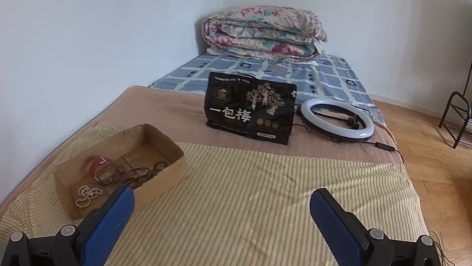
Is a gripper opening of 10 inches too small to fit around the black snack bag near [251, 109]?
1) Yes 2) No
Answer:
2)
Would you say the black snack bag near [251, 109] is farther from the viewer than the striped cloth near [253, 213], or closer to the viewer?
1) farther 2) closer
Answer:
1)
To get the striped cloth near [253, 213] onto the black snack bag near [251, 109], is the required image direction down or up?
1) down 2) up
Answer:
2)
